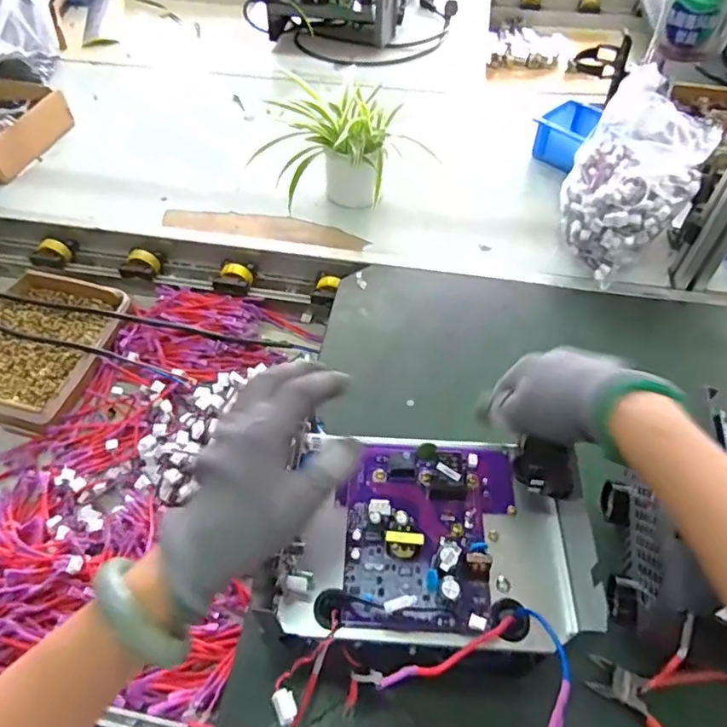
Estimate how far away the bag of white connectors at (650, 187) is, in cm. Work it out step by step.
Edges: (705, 120), (600, 284)
Physical size: about 26.2 cm
Size in the image = sqrt((705 - 600)^2 + (284 - 120)^2) = 195 px
Focal length: about 560 px
Distance from the camera = focal length * physical size / size in the image = 560 * 26.2 / 195 = 75.2 cm
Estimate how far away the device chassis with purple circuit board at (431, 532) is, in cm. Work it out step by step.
Edges: (256, 592), (605, 592)
Physical size: about 24.7 cm
Size in the image = 605 - 256 = 349 px
Distance from the camera = focal length * physical size / size in the image = 560 * 24.7 / 349 = 39.6 cm
